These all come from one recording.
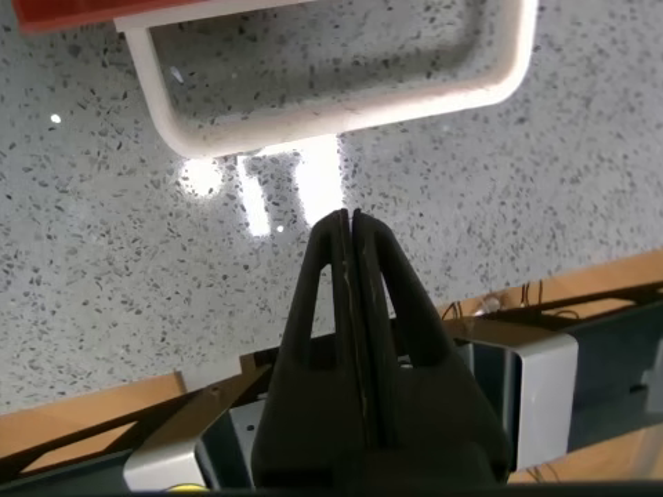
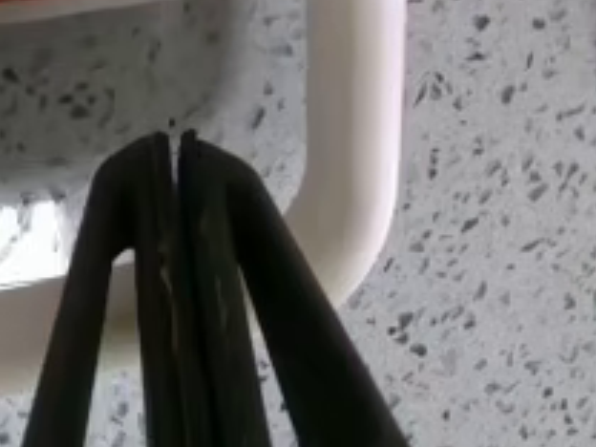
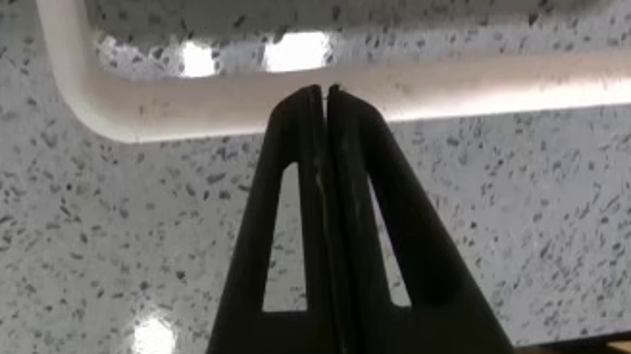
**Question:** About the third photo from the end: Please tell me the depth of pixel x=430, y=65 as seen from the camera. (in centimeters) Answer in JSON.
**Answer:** {"result_cm": 20.6}

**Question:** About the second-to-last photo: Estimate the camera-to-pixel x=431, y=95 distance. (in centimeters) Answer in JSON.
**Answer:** {"result_cm": 17.3}

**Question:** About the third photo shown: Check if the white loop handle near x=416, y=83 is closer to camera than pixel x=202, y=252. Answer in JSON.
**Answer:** {"result": true}

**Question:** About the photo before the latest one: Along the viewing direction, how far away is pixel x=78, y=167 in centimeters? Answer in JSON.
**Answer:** {"result_cm": 14.5}

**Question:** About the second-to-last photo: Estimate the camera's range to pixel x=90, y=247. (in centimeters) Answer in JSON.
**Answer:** {"result_cm": 11.0}

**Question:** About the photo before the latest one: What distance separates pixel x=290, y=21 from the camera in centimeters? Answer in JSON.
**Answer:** {"result_cm": 15.4}

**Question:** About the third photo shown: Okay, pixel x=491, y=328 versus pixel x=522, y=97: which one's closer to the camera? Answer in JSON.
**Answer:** {"result": "pixel x=491, y=328"}

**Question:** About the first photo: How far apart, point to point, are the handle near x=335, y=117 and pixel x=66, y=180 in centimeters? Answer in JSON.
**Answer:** {"result_cm": 11.9}

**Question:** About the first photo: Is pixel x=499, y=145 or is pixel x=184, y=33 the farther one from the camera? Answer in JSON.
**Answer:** {"result": "pixel x=499, y=145"}

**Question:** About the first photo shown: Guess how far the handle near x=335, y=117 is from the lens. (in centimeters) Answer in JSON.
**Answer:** {"result_cm": 17.3}

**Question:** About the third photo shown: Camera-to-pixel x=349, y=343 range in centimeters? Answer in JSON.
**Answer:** {"result_cm": 8.2}

